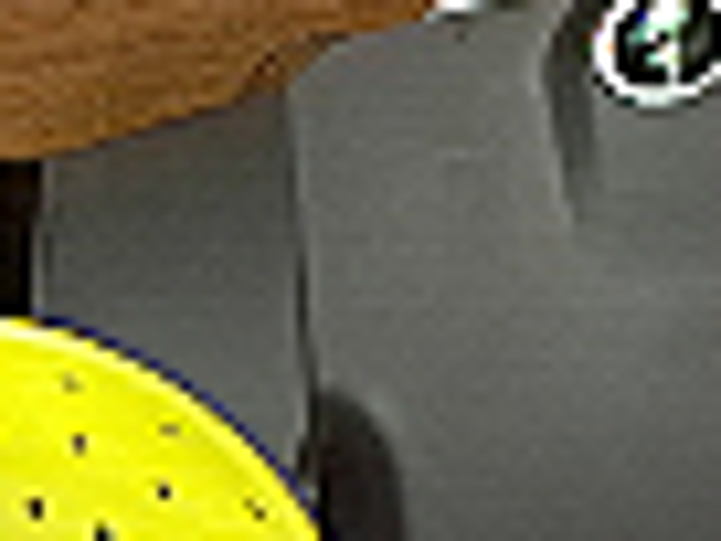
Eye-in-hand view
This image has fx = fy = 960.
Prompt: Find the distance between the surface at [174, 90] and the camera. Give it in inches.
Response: 30.0 inches

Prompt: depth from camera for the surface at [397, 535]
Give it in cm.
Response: 40.8 centimeters

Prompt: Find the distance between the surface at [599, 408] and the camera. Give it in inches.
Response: 16.1 inches

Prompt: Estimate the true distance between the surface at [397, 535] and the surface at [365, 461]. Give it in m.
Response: 0.035 meters

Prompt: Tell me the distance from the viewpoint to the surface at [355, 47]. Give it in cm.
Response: 49.7 centimeters

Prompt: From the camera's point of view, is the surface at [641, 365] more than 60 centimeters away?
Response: no

